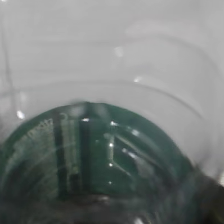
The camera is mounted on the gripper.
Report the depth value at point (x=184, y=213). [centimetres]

8.3 centimetres

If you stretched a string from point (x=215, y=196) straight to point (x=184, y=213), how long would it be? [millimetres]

10 millimetres

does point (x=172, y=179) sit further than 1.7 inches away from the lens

yes

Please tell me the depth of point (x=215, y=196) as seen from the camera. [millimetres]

79 millimetres

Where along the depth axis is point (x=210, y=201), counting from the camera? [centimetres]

7.6 centimetres

